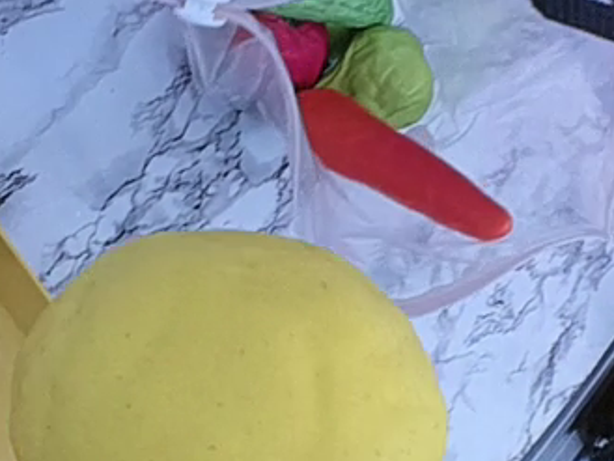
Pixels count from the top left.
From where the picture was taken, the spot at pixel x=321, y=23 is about 38.6 centimeters away.
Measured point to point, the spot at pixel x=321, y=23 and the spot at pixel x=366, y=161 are 11.2 centimeters apart.
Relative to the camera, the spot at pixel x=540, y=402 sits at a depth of 51.3 centimeters.
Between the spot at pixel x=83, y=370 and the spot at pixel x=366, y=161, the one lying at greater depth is the spot at pixel x=366, y=161.
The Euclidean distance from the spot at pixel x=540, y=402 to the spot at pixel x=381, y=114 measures 29.6 centimeters.
